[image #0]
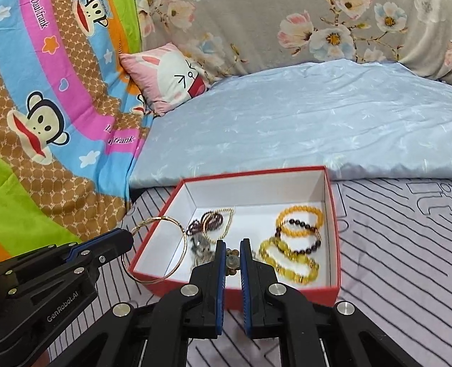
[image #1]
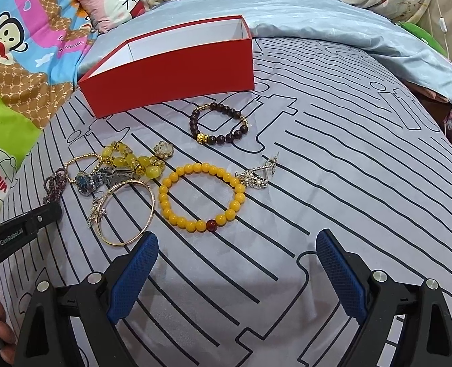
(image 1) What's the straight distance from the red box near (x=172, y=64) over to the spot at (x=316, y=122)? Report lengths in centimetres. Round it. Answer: 16 cm.
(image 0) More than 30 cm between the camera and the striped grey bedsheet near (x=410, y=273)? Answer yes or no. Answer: No.
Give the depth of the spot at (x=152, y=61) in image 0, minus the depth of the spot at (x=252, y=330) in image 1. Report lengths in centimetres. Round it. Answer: 71 cm.
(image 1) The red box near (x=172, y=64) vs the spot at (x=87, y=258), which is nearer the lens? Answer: The spot at (x=87, y=258).
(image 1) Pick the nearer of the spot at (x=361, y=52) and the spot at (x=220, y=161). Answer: The spot at (x=220, y=161).
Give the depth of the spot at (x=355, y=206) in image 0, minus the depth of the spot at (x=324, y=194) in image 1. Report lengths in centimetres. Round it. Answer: 14 cm.
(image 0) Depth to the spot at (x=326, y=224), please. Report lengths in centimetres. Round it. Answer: 28 cm.
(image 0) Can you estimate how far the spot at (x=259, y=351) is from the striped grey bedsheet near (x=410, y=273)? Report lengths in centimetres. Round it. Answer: 19 cm.
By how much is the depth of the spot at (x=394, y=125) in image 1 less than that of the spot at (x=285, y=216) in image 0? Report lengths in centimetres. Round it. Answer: 14 cm.
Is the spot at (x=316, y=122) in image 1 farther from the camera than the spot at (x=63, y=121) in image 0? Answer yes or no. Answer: No.
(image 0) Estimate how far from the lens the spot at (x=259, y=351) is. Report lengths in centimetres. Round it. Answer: 17 cm.
